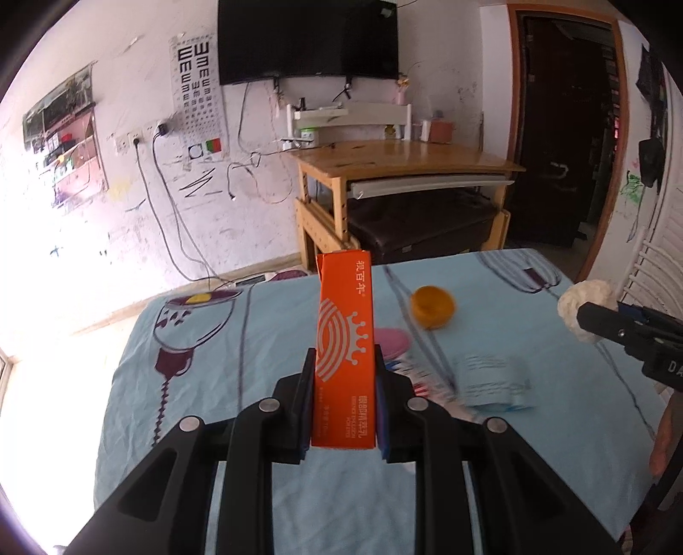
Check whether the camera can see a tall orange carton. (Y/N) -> Y
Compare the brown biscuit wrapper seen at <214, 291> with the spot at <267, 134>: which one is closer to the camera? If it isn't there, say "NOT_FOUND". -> NOT_FOUND
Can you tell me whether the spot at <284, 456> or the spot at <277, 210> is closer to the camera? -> spot at <284, 456>
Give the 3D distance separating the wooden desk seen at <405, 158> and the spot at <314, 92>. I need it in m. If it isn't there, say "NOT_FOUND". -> 0.651
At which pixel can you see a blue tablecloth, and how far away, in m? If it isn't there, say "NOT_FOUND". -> <255, 343>, 0.222 m
